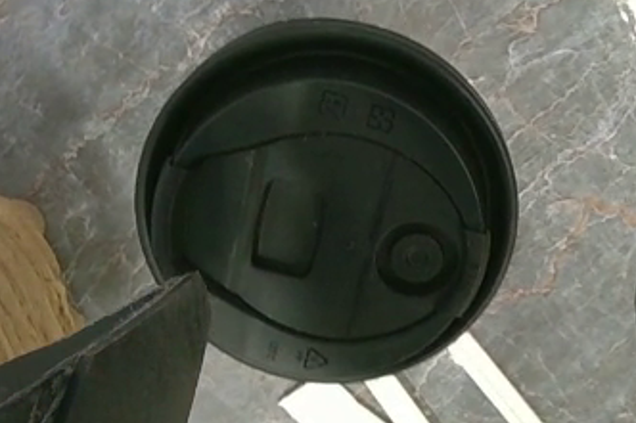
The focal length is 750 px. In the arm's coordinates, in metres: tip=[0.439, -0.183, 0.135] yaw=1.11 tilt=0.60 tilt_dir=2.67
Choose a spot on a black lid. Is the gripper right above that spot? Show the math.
Black lid: at (326, 175)
Going straight down, the gripper lands at: (420, 256)
Gap right in the image: about -0.020 m
Gap up in the image: about 0.019 m
Image right, in the arm's axes = (cos(yaw), sin(yaw)) = (cos(1.11), sin(1.11)) = (0.445, 0.896)
Image up, in the arm's axes = (-sin(yaw), cos(yaw)) = (-0.896, 0.445)
Move = gap right * image right + gap up * image up = -0.020 * (0.445, 0.896) + 0.019 * (-0.896, 0.445) = (-0.026, -0.009) m
New position = tip + move = (0.439, -0.183) + (-0.026, -0.009) = (0.413, -0.192) m
Length of the move = sqrt((-0.026)^2 + (-0.009)^2) = 0.028 m
Lined up (within 0.02 m)? 0.028 >= 0.02, so no
